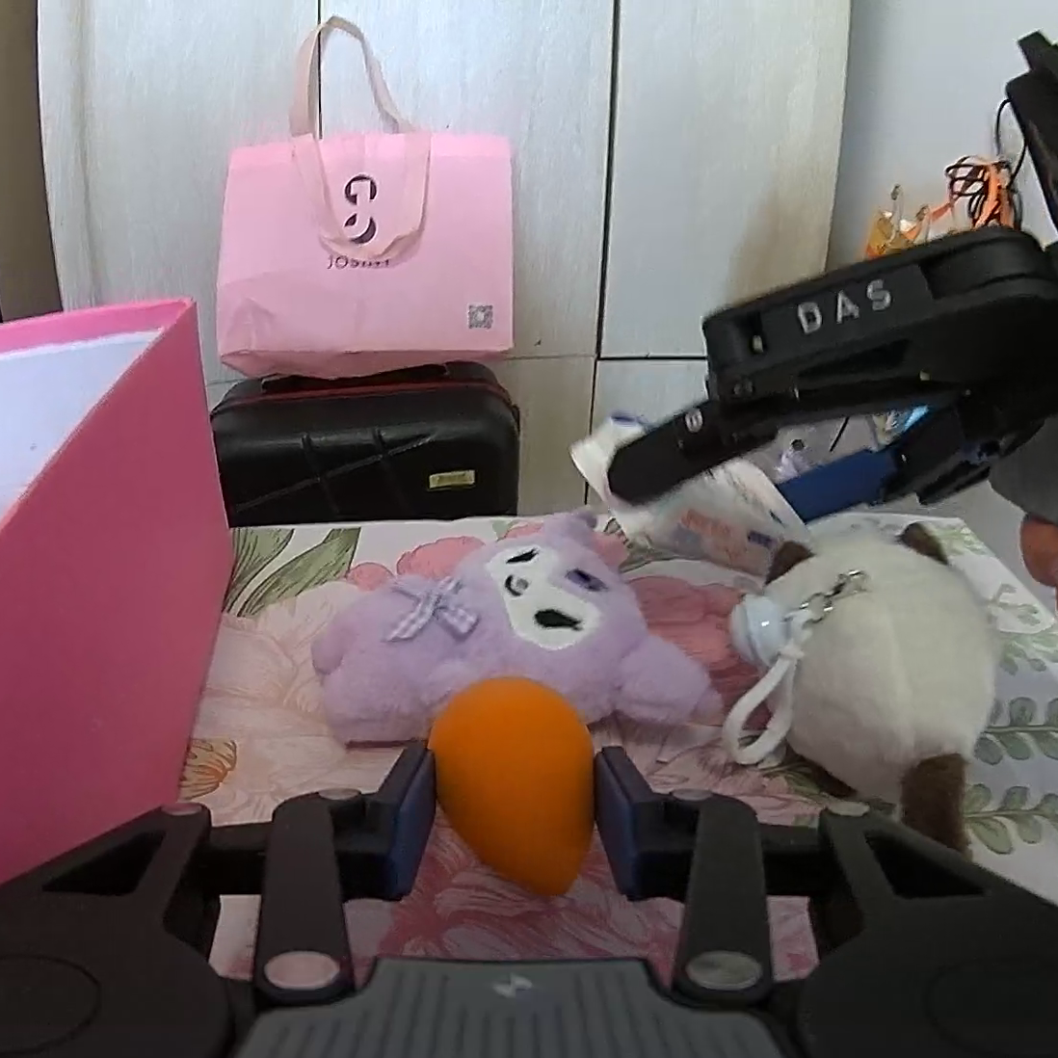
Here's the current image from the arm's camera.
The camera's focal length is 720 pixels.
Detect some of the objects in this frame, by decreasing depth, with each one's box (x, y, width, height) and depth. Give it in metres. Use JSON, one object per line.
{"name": "black suitcase", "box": [211, 363, 308, 163], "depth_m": 0.719}
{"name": "pink tote bag", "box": [217, 16, 296, 362], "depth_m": 0.680}
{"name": "white plastic packet", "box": [571, 414, 238, 163], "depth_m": 0.217}
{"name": "purple plush toy", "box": [312, 514, 408, 230], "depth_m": 0.208}
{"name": "white plush toy", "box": [725, 524, 273, 327], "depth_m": 0.165}

